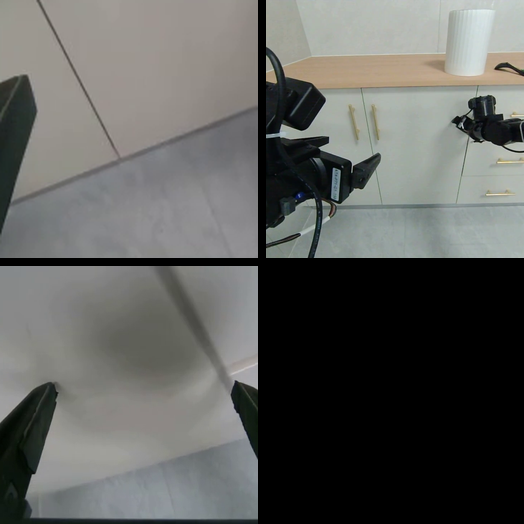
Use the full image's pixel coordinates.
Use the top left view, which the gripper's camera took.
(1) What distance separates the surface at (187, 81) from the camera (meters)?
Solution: Approx. 0.739 m.
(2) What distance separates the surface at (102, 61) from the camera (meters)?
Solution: Approx. 0.637 m.
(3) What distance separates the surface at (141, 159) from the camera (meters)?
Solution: Approx. 0.976 m.
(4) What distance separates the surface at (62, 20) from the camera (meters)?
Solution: Approx. 0.554 m.
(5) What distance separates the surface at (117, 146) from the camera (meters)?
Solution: Approx. 0.841 m.
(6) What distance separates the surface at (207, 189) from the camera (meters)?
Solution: Approx. 0.927 m.
